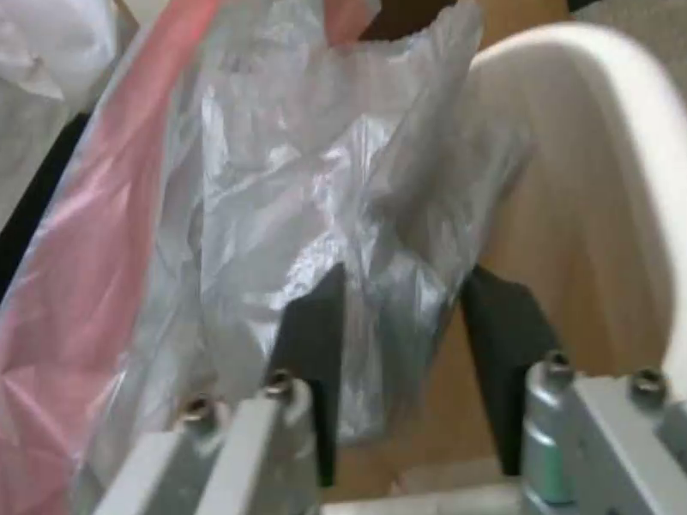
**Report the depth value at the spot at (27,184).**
Close to 47.3 cm.

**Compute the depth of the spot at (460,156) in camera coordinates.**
Maybe 12.4 cm.

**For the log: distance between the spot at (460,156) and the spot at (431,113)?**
Approximately 1.4 cm.

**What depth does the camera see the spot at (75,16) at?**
The camera is 53.2 cm from the spot at (75,16).

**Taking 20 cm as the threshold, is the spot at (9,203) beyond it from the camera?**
Yes

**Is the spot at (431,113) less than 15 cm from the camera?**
Yes

